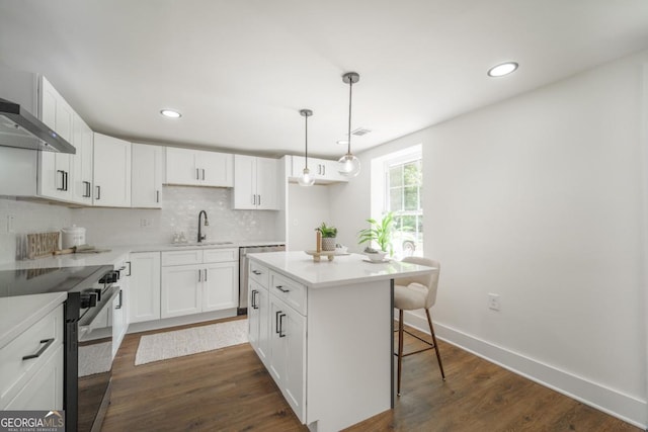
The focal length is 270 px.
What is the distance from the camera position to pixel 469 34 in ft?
5.19

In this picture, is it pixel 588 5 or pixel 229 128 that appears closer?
pixel 588 5

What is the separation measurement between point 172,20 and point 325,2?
831 millimetres

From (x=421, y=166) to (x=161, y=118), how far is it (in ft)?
9.79

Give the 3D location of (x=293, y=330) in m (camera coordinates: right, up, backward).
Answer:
(-0.19, -0.71, -1.71)

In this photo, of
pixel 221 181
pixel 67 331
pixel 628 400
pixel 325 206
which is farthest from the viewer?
pixel 325 206

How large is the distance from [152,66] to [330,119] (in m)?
1.62

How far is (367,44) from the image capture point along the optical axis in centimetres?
167

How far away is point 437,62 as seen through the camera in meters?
1.86

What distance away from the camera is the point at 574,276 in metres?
2.00

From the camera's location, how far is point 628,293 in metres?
1.76

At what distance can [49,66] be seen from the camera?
6.16ft

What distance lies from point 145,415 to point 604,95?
373 centimetres

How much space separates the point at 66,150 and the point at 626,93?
3601mm

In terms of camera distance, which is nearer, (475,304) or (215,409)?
(215,409)

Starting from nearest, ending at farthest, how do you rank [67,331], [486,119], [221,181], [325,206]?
[67,331], [486,119], [221,181], [325,206]

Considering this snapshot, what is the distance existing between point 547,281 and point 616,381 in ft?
2.27

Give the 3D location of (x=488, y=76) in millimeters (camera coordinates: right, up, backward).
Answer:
(1220, 1036, -2033)

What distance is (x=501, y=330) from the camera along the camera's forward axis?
7.93 ft

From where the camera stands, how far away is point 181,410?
1830 mm

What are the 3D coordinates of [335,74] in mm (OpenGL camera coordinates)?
(85, 1039, -2010)

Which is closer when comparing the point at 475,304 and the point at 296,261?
the point at 296,261

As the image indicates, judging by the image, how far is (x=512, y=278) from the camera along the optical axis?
2359 millimetres
